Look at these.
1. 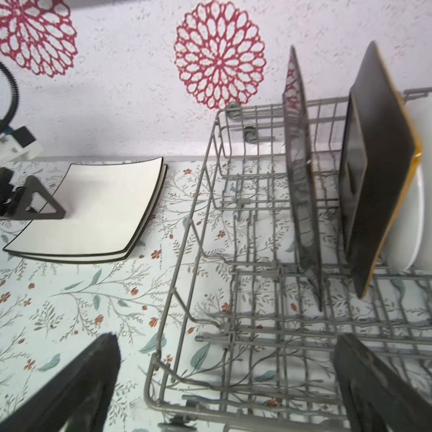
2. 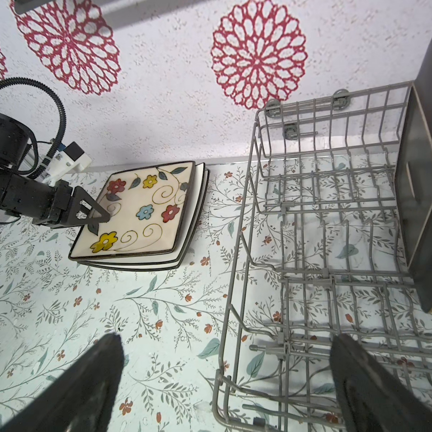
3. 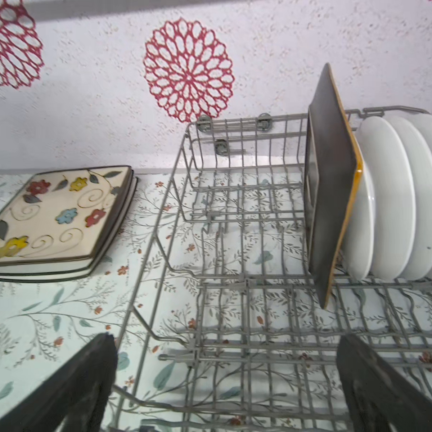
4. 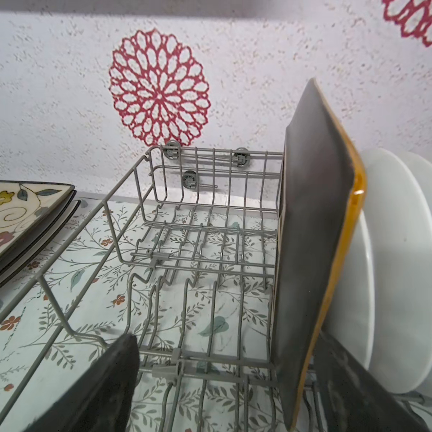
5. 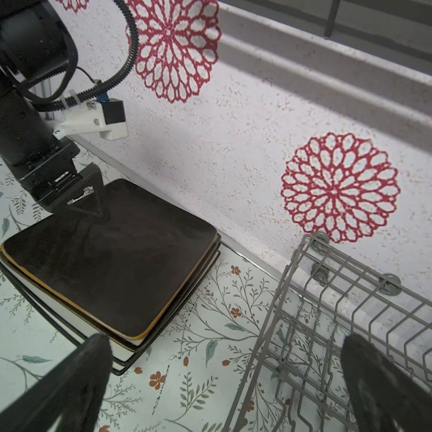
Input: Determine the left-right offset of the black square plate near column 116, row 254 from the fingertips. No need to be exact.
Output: Left: 0.14 m.
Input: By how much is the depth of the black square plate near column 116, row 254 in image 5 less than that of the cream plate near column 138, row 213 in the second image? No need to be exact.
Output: 0.15 m.
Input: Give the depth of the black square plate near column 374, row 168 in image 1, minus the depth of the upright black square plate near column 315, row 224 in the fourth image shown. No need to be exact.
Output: 0.10 m.
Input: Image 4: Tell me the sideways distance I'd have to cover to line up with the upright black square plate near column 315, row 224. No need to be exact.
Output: Right: 0.04 m.
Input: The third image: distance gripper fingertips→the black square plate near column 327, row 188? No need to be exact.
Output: 0.15 m.
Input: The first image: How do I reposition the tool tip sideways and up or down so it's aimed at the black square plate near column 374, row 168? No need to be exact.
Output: Right: 0.12 m, up: 0.03 m.
